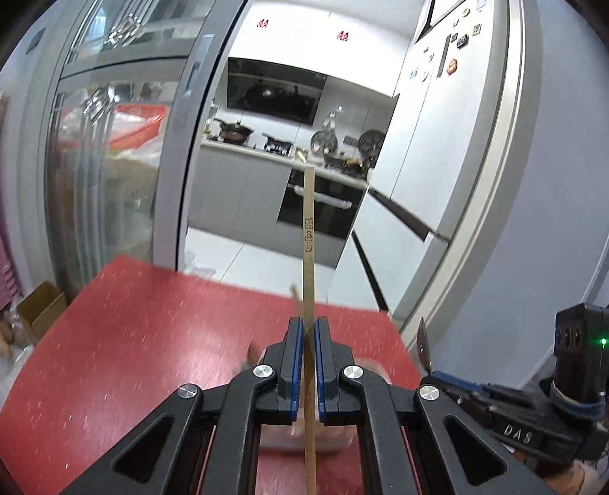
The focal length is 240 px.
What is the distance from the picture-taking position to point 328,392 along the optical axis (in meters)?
0.070

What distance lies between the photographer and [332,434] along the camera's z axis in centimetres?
21.8

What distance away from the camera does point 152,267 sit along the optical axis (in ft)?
1.711

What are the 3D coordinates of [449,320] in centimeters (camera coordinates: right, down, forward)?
(35.3, 17.3, 49.6)

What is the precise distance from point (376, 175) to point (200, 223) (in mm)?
1524

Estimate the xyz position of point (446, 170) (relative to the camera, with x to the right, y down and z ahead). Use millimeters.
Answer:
(398, -224, 580)

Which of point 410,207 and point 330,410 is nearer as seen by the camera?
point 330,410

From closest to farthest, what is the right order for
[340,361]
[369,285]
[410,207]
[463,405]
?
[340,361] → [463,405] → [410,207] → [369,285]

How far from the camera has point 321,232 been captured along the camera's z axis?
201.5 cm

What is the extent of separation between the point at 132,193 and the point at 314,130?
1927mm

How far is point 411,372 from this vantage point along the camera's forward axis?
17.29 inches

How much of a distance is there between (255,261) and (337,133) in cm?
142.2

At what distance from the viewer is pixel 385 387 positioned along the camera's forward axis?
67mm

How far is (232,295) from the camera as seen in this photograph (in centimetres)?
53.1

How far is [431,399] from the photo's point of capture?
0.058m

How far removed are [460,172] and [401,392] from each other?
2.048 ft

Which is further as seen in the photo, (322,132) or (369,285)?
(322,132)

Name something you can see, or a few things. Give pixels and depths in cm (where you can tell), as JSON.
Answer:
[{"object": "long wooden chopstick", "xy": [308, 236]}, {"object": "holder", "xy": [299, 434], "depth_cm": 21.6}, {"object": "red table", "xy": [129, 327], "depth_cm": 33.9}]
